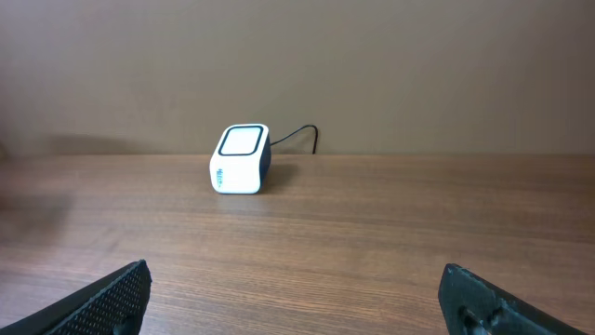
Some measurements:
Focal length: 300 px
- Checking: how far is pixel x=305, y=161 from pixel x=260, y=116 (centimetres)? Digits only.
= 13.6
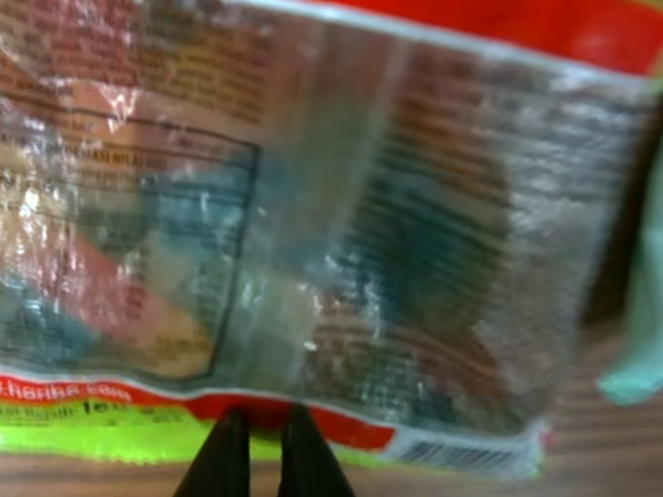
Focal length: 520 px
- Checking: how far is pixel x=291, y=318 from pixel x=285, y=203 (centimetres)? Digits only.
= 2.2
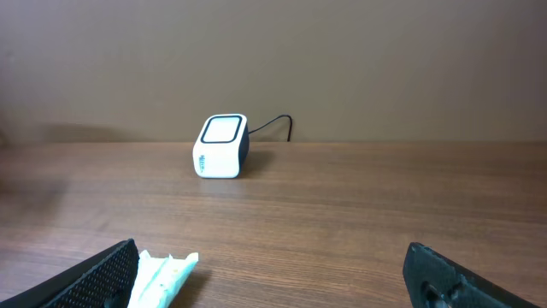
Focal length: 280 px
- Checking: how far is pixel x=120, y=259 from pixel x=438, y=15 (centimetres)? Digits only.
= 58.3
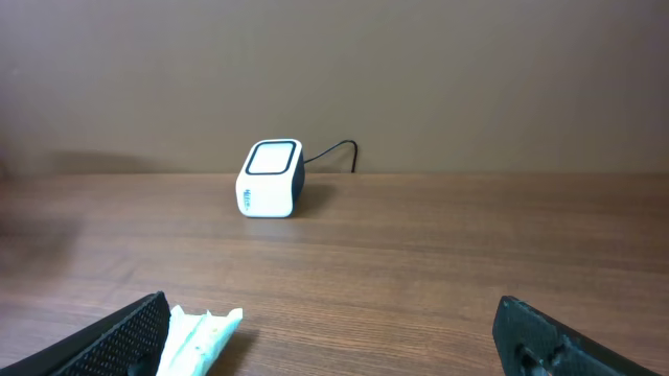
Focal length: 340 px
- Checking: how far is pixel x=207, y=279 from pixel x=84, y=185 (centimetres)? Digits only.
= 51.7
